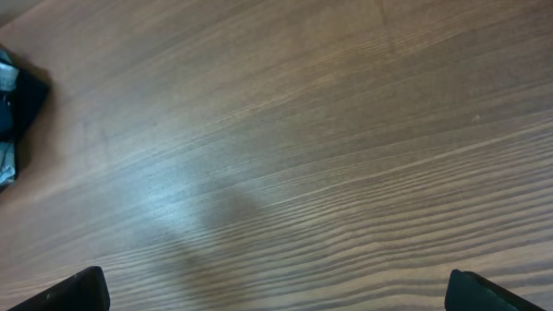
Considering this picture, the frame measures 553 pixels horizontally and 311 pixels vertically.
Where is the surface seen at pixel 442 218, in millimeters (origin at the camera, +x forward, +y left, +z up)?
(356, -169, -65)

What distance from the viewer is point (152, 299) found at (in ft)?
1.543

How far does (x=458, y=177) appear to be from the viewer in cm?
35.7

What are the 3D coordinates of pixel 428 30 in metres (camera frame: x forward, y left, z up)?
(0.394, -0.171, 0.142)

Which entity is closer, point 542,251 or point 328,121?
point 542,251

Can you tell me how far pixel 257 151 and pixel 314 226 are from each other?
118mm

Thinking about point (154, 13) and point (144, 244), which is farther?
point (154, 13)

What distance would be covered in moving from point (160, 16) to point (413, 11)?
0.373 meters

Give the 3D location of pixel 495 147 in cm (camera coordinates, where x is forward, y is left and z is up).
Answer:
(34.9, -22.1, 0.8)

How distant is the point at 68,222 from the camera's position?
0.552 m

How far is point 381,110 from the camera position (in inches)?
15.68

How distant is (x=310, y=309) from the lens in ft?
1.280

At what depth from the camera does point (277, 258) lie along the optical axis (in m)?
0.415

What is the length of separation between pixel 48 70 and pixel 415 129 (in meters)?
0.623

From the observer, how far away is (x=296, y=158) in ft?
1.401

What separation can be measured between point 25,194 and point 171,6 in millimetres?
398

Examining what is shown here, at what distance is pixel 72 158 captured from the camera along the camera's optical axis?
1.874 ft

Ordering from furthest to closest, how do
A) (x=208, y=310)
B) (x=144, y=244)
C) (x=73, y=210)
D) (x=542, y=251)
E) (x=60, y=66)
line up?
(x=60, y=66), (x=73, y=210), (x=144, y=244), (x=208, y=310), (x=542, y=251)

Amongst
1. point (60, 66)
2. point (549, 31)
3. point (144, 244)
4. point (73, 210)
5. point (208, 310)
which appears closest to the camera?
point (549, 31)

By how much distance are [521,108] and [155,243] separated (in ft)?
1.520

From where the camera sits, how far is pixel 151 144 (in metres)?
0.515

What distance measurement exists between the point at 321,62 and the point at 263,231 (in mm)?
219

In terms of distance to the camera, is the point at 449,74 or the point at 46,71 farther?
the point at 46,71
